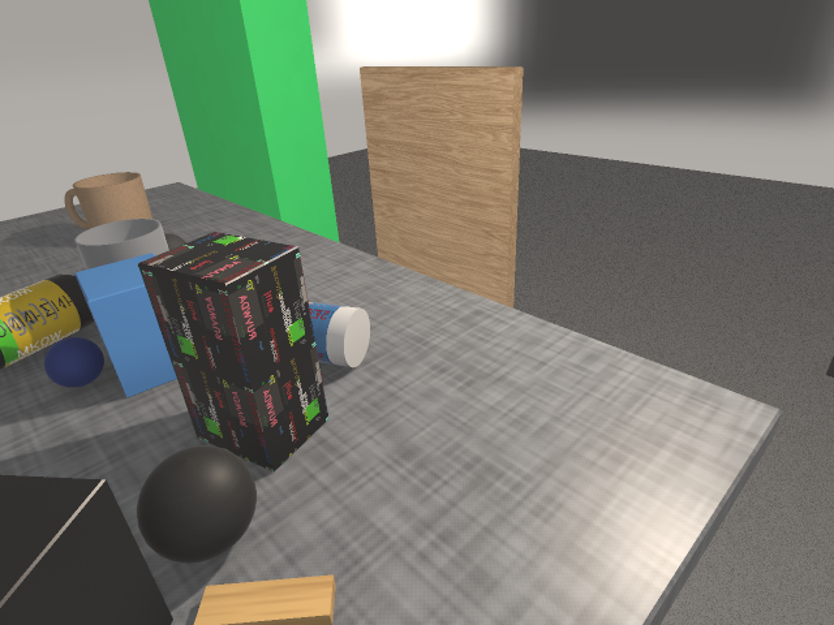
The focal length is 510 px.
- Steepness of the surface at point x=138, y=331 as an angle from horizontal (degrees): 90
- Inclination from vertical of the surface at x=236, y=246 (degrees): 90
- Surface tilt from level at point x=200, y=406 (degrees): 90
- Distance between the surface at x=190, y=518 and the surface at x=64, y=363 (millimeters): 228
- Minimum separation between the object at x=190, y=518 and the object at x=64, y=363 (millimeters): 173
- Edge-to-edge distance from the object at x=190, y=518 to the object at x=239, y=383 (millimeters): 23
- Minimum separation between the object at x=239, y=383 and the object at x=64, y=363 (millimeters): 121
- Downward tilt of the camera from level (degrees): 29
